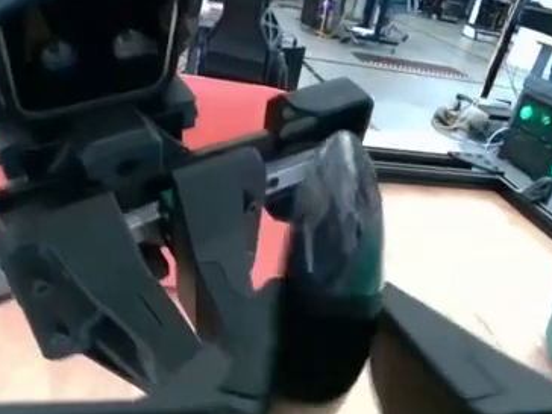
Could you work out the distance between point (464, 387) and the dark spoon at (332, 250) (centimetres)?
3.2 cm
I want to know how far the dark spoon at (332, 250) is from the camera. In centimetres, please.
8.7 cm
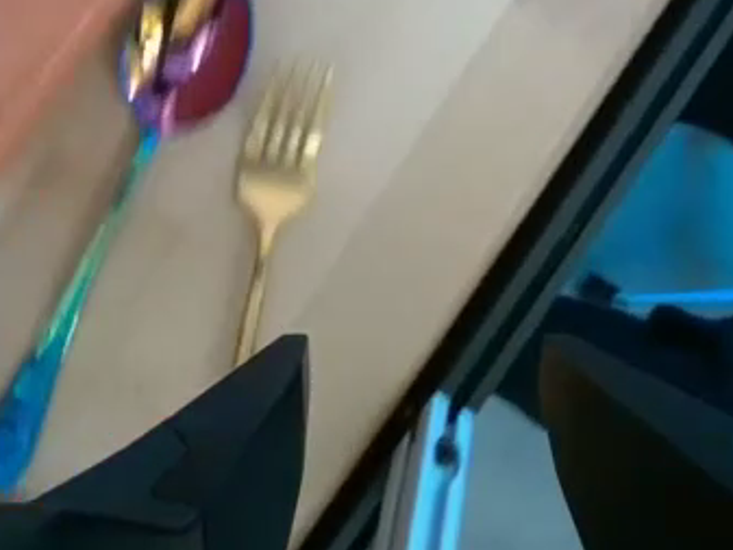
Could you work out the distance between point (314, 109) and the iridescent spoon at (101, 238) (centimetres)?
7.8 cm
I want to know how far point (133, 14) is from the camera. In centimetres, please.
20.4 cm
